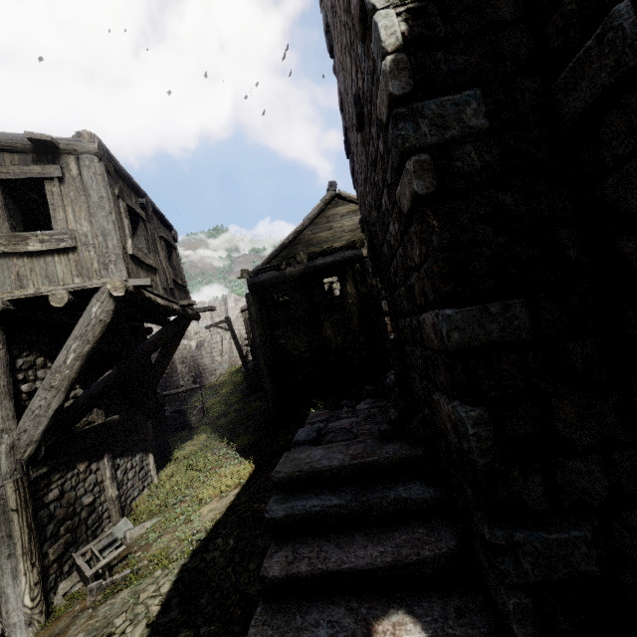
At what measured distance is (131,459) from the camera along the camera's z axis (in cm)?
878

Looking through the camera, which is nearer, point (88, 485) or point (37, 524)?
point (37, 524)

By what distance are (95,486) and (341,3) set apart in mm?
9992

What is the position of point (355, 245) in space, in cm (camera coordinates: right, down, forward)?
(142, -278, 1209)

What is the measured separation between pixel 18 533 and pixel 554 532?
282 inches

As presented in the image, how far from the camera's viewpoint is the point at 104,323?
18.4ft

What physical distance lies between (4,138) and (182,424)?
14.2 m

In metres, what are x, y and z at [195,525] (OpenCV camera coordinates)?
(-2.51, 4.22, 6.52)

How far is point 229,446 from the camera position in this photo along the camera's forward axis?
1092cm

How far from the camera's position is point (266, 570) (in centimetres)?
361

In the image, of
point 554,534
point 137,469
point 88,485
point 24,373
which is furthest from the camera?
point 137,469

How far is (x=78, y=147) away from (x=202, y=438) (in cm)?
1074

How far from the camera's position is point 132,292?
5824 mm

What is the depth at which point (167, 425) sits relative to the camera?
1697 cm

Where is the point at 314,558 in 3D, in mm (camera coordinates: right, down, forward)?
(-51, 2736, 3625)

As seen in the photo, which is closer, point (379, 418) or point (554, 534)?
point (554, 534)

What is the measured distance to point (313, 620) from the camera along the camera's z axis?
318 cm

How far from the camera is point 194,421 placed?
17016 millimetres

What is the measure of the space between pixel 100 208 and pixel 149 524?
6724 mm

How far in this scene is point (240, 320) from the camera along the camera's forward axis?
36.2 meters

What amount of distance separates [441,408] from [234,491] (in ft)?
20.6

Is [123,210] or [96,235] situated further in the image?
[123,210]

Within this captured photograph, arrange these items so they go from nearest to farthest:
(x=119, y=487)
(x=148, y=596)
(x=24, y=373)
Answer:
1. (x=148, y=596)
2. (x=24, y=373)
3. (x=119, y=487)
